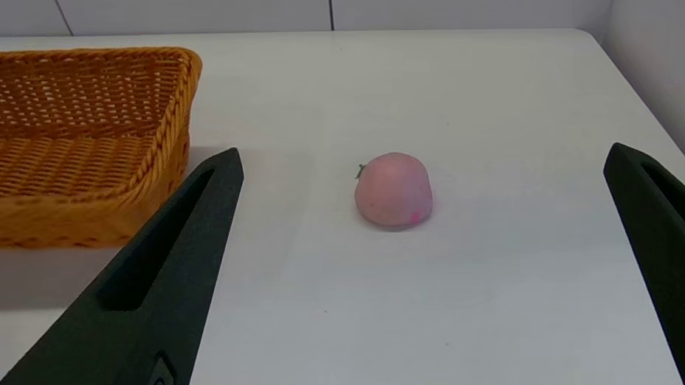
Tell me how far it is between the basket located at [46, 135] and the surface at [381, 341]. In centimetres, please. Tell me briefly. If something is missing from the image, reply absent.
Roughly 38.4 centimetres.

